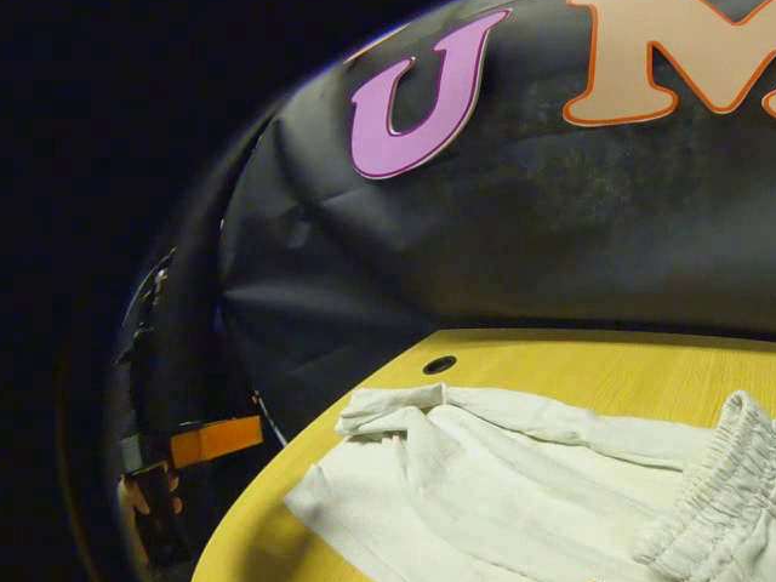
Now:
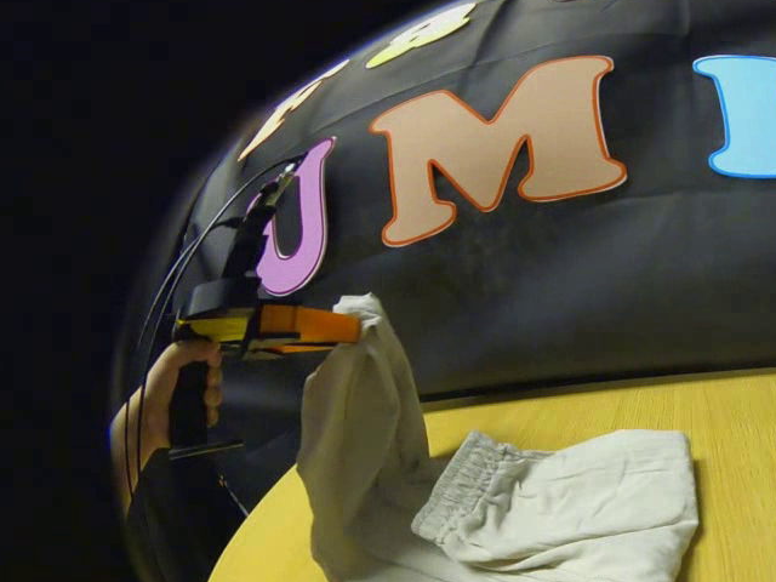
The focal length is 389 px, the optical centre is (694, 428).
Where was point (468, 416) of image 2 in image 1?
[626, 356]
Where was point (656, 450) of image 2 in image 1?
out of view
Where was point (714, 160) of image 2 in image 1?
out of view
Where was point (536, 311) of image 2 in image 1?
[751, 245]
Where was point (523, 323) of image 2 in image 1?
[727, 256]
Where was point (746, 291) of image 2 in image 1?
out of view
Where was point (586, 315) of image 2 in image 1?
out of view
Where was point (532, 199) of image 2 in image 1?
out of view
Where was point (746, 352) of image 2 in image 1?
out of view
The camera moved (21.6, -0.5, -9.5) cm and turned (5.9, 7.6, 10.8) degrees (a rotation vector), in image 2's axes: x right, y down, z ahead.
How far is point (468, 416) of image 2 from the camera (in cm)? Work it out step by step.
Same point in image 1: (626, 356)
Lens distortion: too large to triangulate
Depth by eye ≈ 63.0 cm
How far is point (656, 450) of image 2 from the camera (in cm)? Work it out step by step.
Same point in image 1: out of view, so can't triangulate
Depth by eye ≈ 40.3 cm
